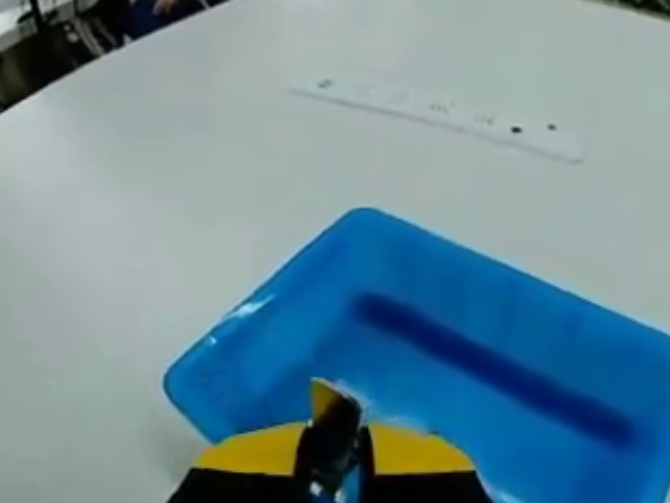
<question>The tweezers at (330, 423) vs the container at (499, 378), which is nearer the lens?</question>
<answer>tweezers</answer>
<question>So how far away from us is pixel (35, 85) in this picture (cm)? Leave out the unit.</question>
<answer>212.7</answer>
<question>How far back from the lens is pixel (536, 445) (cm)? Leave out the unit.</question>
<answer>17.1</answer>
